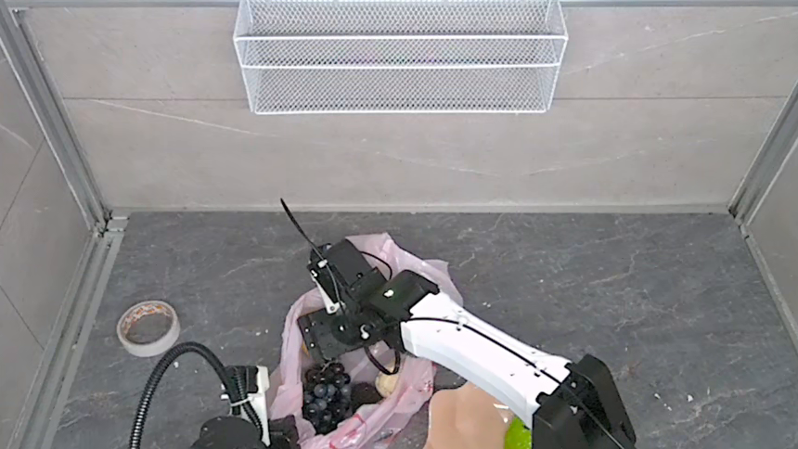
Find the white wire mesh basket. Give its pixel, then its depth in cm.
(300, 59), 95.6 cm
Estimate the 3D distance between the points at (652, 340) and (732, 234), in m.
0.312
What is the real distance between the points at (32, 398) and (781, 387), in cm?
114.1
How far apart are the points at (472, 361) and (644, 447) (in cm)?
41.3
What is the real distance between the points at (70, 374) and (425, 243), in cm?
61.1
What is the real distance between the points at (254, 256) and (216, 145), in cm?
19.9
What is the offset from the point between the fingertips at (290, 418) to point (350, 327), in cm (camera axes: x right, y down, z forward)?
7.7, -11.9, -3.2
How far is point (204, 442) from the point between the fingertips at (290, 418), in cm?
22.9
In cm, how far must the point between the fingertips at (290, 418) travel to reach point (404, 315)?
24.4
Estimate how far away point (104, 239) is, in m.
1.226
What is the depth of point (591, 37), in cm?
99.8
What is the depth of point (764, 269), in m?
1.215
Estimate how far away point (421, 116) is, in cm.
111.8
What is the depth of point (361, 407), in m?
0.848
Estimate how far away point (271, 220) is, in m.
1.220
